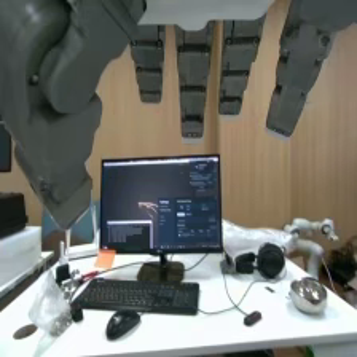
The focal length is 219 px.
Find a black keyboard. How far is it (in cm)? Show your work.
Location: (139, 295)
Edges: (81, 293), (198, 299)
Size in the image = sqrt((198 - 81)^2 + (299 - 293)^2) = 117 px
True size ≈ 44.9 cm
Distance from the camera = focal length * true size / size in the image = 219 * 44.9 / 117 = 84.0 cm
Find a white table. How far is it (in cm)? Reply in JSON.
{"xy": [231, 335], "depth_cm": 62.9}
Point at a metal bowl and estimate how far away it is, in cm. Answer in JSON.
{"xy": [308, 295], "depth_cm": 72.0}
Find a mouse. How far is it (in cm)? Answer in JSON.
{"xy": [123, 324], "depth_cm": 64.5}
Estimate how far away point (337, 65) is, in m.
2.960
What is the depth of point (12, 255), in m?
0.979
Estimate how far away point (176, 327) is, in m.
0.666
